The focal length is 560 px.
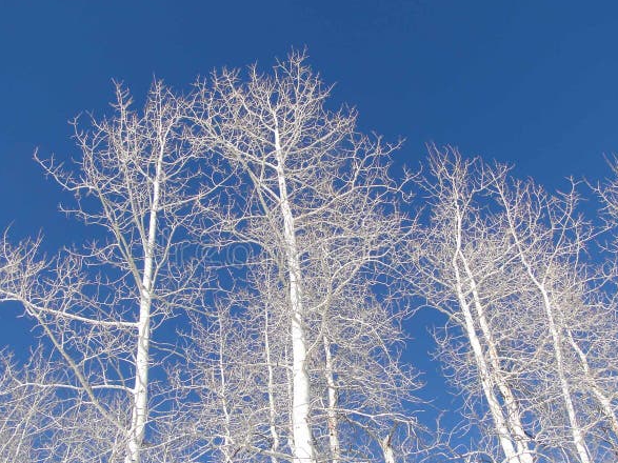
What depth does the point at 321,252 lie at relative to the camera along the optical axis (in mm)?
7367

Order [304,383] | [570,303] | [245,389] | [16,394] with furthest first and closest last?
[570,303]
[245,389]
[16,394]
[304,383]

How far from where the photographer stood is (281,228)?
7934 mm

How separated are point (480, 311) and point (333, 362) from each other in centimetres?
363

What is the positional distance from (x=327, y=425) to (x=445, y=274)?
3.91 m

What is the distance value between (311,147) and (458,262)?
172 inches

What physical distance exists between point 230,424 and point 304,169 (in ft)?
12.4

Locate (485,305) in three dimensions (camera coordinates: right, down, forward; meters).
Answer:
(3.27, 1.37, 10.38)

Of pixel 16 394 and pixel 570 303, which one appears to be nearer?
pixel 16 394

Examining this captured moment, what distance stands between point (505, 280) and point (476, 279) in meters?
0.60

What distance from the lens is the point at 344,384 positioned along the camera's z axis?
27.0 feet

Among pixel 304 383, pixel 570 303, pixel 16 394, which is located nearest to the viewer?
pixel 304 383

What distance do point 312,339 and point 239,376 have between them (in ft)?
11.6

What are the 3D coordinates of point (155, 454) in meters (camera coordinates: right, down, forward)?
(-1.91, 2.76, 6.89)

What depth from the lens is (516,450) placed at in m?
8.66

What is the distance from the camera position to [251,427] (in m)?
6.28

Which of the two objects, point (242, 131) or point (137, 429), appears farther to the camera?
point (242, 131)

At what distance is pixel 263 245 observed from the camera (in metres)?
7.27

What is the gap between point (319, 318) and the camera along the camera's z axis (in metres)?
7.20

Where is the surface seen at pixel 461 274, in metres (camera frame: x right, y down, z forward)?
(3.06, 0.85, 11.25)

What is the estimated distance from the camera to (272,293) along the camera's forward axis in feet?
26.8

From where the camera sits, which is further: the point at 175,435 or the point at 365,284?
the point at 365,284

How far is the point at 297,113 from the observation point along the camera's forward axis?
9.02 meters
